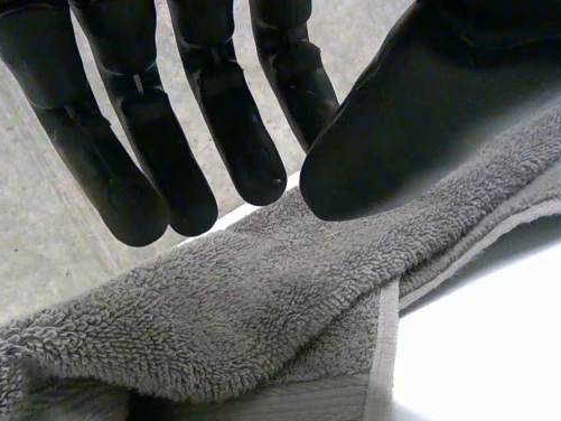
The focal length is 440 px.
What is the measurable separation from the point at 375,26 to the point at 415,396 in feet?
2.511

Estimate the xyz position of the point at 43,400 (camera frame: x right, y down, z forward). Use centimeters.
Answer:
(-7.4, 5.9, 13.0)

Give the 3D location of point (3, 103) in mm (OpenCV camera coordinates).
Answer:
(-294, -114, 459)

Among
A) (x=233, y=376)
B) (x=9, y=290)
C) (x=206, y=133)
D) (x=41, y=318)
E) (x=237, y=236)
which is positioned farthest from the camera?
(x=206, y=133)

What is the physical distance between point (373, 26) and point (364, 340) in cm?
73.4

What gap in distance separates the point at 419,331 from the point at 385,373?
0.087 ft

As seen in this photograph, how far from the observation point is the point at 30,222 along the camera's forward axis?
466 mm

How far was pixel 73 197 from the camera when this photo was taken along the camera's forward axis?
0.493m

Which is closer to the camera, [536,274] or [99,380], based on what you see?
[99,380]

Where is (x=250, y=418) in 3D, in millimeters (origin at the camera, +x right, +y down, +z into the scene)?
(-11, 75, 153)

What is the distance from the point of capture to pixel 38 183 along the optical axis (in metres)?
0.473

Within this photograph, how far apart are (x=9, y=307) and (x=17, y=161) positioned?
15.6cm

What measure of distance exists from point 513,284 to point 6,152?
1.589 ft

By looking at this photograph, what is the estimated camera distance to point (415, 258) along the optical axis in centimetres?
19.6

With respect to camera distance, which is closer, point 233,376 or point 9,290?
point 233,376

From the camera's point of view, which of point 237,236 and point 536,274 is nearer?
point 536,274

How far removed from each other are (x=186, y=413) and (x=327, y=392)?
53 mm

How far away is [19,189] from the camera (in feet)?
1.514

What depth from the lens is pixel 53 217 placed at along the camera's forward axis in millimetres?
479

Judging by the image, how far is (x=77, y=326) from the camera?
0.138 meters

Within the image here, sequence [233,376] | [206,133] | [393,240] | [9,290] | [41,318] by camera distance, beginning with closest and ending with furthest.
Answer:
[41,318], [233,376], [393,240], [9,290], [206,133]

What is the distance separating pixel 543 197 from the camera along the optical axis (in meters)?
0.194

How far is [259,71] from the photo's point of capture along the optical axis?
2.122 ft
